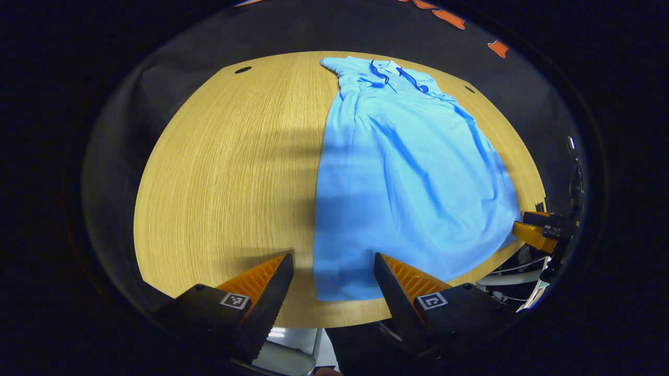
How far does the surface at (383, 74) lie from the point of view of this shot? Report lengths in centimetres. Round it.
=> 27 centimetres
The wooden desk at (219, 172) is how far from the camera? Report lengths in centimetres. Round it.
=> 18 centimetres
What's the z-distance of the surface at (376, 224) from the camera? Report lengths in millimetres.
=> 163 millimetres
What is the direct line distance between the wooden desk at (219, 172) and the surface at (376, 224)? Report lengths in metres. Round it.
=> 0.21 metres
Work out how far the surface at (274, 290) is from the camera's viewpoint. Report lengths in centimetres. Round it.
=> 9 centimetres
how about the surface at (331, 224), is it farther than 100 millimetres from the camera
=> yes
